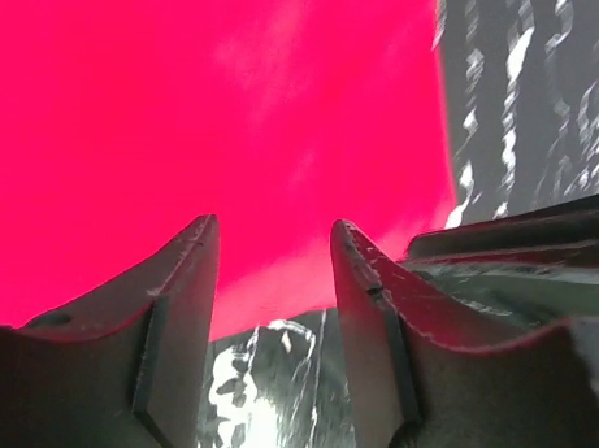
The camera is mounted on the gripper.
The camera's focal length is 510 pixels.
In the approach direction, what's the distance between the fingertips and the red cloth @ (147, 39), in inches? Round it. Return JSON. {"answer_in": 3}
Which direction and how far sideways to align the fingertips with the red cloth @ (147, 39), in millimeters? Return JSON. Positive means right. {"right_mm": -51}
